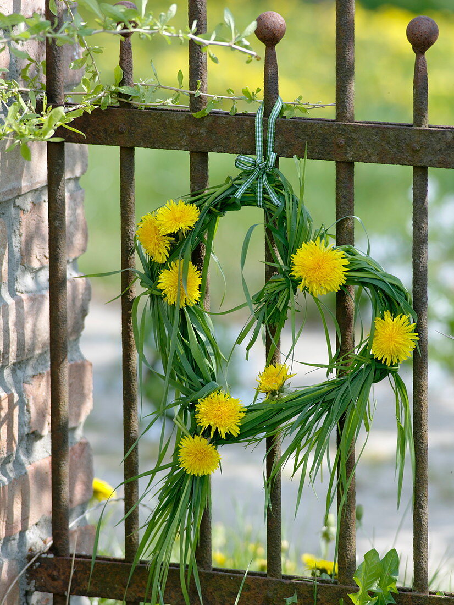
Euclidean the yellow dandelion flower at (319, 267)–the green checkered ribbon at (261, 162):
11 cm.
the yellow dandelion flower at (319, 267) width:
5 cm.
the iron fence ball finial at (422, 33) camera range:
92 cm.
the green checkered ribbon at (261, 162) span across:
3 cm.
